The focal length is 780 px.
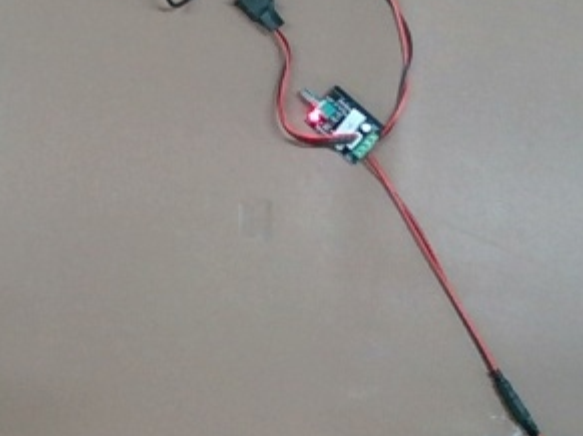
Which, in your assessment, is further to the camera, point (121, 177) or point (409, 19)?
point (409, 19)

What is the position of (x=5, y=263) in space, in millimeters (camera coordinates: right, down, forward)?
(-208, 33, 546)

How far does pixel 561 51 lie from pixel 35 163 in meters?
0.402

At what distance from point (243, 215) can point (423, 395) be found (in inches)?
7.64

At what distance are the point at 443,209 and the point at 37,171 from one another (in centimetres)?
30.3

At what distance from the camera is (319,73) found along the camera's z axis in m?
0.585

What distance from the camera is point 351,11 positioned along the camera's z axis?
0.590 meters

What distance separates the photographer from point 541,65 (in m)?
0.613

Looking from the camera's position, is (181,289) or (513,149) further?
(513,149)

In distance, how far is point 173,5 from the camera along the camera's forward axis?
567 millimetres

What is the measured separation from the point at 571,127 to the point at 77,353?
409 mm

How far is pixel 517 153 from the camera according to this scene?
609mm

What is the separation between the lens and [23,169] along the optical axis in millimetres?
549

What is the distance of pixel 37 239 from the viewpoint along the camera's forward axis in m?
0.550

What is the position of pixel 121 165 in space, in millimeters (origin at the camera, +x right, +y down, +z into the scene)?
(-125, -38, 561)

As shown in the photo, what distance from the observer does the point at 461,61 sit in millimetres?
603

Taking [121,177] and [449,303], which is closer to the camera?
[121,177]

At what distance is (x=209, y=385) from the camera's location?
56.9 centimetres

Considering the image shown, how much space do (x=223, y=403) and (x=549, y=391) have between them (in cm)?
25.2

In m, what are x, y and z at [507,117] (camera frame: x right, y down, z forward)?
(0.161, -0.075, 0.608)

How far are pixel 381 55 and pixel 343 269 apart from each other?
6.34 inches
